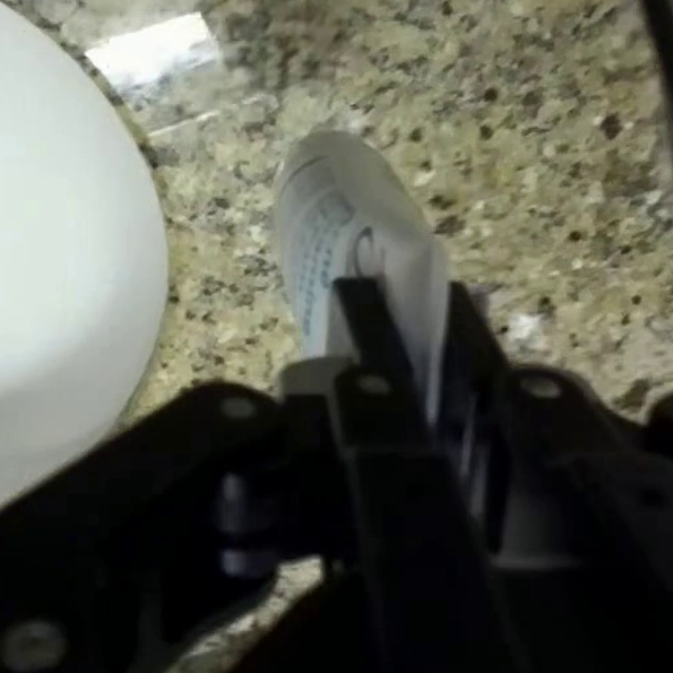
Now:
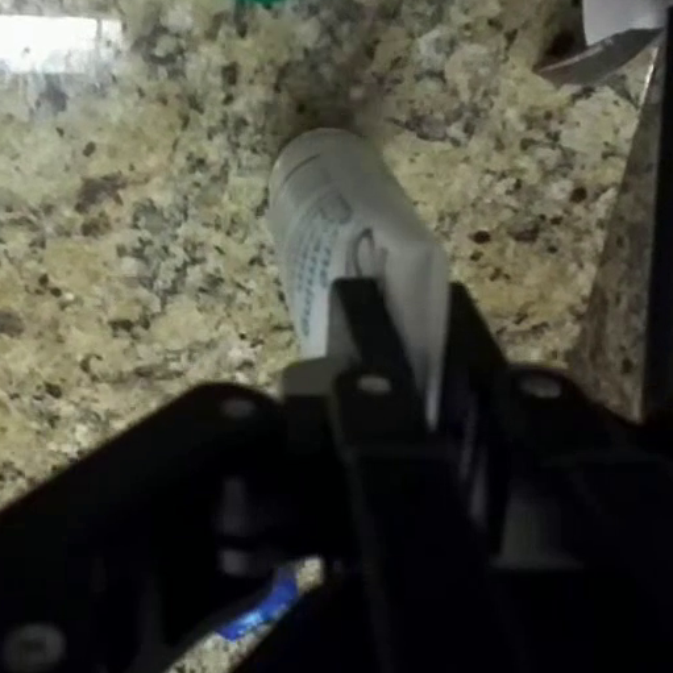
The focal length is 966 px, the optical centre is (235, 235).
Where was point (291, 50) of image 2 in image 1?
out of view
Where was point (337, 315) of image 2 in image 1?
on the gripper
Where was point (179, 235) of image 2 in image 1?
[268, 35]
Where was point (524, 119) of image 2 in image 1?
out of view
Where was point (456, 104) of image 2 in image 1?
out of view
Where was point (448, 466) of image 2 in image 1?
on the gripper
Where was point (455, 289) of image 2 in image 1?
on the gripper
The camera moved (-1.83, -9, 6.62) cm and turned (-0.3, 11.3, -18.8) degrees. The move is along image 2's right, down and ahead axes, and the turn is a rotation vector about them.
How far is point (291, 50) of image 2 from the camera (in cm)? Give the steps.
In image 1: out of view, so can't triangulate
Estimated depth ≈ 31.0 cm
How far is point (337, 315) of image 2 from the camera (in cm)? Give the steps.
In image 1: it moves with the camera, so can't triangulate
Estimated depth ≈ 15.9 cm
